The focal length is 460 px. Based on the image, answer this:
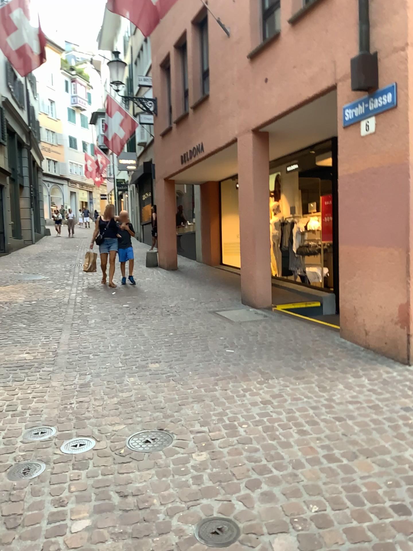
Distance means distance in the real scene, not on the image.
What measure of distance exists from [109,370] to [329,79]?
374 centimetres

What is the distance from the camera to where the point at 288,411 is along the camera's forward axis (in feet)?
10.2

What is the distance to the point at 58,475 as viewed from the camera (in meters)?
2.44

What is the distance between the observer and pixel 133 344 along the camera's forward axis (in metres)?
4.86

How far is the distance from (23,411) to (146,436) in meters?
1.04

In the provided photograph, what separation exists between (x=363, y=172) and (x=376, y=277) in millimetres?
1035

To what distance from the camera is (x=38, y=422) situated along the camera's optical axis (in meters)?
3.09

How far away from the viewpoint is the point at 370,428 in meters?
2.82

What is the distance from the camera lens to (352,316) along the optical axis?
4648 millimetres

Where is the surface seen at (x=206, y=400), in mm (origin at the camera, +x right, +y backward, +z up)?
(7, -3371, -967)

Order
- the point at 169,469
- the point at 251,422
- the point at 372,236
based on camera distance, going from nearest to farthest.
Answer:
the point at 169,469, the point at 251,422, the point at 372,236

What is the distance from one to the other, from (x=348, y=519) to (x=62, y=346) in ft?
11.6

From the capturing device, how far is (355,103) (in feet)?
14.2

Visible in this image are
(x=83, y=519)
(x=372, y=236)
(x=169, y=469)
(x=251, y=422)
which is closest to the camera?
(x=83, y=519)

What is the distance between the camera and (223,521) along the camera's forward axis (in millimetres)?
2055

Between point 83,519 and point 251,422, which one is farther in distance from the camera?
point 251,422

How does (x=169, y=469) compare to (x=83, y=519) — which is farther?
(x=169, y=469)

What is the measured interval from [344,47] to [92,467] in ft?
14.3

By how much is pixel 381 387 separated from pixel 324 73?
11.0ft

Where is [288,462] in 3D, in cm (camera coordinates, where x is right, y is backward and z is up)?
(45, -247, -105)

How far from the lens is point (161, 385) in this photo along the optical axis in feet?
12.2

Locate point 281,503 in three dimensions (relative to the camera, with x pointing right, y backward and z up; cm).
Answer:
(36, -214, -110)
